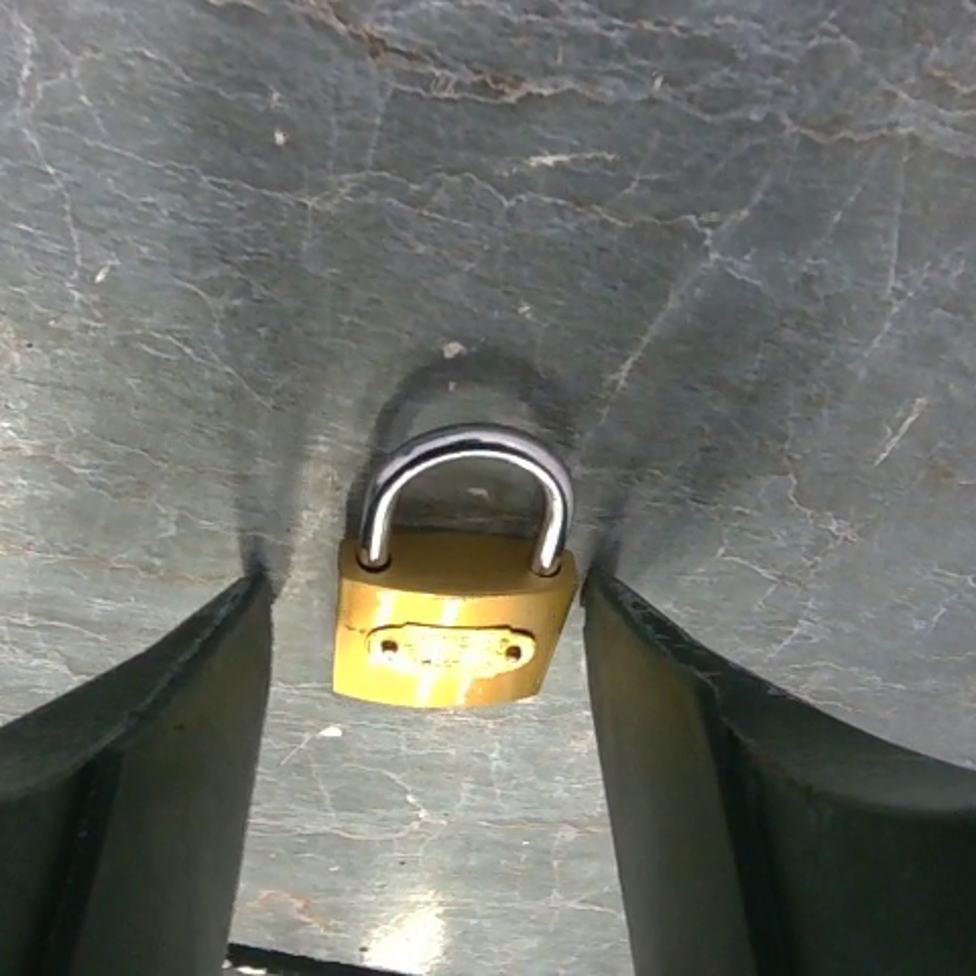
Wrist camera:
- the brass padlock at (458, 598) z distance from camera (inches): 5
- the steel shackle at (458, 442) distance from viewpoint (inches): 5
